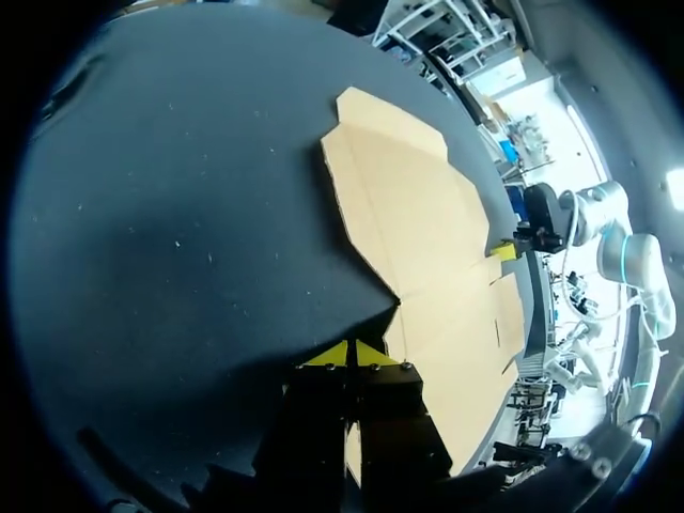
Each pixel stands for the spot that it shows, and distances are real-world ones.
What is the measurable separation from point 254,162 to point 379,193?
8.7 cm

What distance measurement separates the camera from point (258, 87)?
4.31 inches

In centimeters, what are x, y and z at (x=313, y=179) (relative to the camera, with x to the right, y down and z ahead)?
(-2.2, -4.9, 12.1)

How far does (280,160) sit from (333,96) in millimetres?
100

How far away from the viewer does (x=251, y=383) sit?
0.08 meters

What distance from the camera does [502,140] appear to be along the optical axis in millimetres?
1301

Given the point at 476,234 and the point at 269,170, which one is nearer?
the point at 269,170

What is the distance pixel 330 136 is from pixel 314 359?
5.10 inches

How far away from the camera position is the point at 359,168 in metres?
0.14

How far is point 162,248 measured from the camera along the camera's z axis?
67 mm

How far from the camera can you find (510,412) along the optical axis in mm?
2499

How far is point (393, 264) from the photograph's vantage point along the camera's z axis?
0.469 ft

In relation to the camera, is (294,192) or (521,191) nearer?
(294,192)

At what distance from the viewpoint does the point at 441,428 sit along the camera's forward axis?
14.5cm

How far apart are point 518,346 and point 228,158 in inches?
17.01

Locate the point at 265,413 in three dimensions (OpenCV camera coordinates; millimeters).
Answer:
(-37, 64, 77)

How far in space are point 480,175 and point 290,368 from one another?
46.4 cm

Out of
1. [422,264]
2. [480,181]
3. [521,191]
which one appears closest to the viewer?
[422,264]

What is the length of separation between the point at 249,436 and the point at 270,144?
5.82 inches

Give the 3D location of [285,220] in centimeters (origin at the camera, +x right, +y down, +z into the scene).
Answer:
(-3.2, -2.1, 10.6)

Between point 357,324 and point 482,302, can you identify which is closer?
point 357,324

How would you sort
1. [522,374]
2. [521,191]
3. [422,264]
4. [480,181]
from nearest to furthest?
[422,264], [480,181], [522,374], [521,191]

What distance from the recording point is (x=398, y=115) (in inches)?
7.53
